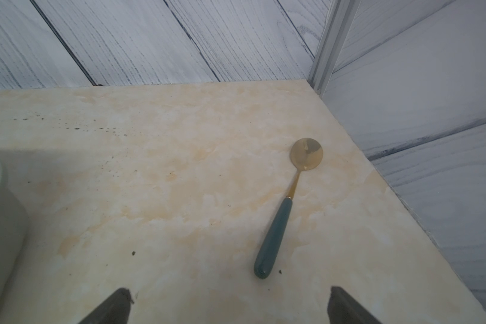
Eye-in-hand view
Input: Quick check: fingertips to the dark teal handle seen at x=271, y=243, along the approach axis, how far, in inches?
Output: About 3.0 in along the axis.
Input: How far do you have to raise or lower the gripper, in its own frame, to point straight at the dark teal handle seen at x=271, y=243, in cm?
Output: It's 4.6 cm down in the gripper's frame.
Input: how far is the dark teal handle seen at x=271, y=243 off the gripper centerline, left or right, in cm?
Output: Should be 3.6 cm to the right.
